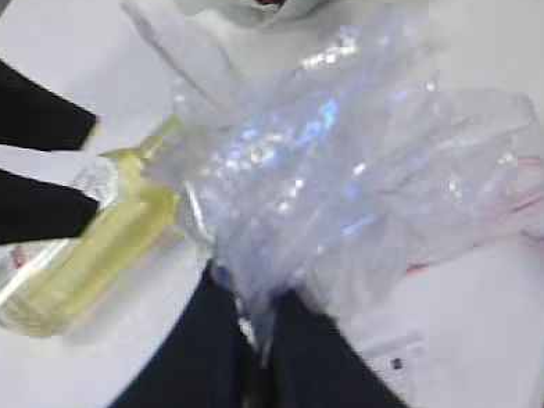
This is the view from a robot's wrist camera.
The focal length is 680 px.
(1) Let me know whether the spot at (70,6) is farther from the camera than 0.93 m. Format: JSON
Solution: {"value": false}
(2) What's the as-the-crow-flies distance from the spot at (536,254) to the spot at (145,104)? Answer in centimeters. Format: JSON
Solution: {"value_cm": 33.6}
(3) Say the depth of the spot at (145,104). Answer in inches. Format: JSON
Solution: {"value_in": 22.4}
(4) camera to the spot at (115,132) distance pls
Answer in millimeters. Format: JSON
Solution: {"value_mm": 576}
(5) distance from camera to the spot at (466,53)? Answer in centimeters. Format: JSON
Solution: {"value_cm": 43.3}
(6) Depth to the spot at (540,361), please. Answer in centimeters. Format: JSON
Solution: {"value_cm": 35.3}
